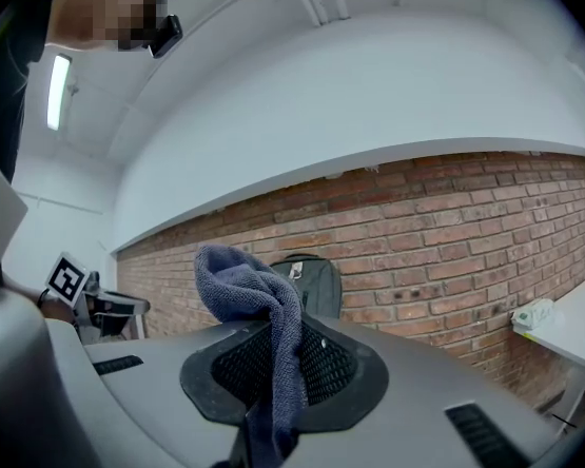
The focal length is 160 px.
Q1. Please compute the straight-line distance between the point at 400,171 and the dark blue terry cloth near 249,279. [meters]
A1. 0.657 m.

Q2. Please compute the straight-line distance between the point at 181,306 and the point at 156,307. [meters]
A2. 0.469 m.

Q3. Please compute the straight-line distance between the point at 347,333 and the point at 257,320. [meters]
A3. 0.052 m.

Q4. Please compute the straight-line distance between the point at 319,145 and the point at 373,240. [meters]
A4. 0.376 m.

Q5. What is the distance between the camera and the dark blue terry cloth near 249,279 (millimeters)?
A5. 96 mm.

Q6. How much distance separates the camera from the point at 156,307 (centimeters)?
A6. 102.6 cm.

